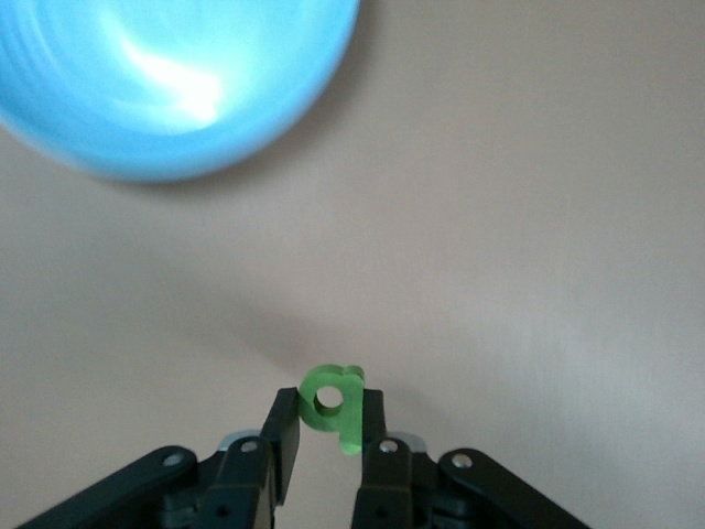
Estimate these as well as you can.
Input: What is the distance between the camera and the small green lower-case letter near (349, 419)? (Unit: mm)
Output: Around 151mm
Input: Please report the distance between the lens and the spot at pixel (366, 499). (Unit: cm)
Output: Around 8.9cm
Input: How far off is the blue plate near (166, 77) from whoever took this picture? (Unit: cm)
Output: Around 21.2cm
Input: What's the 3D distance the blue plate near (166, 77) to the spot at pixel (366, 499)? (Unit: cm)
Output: Around 21.3cm
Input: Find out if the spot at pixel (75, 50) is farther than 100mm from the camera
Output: Yes
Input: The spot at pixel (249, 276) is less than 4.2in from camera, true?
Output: No
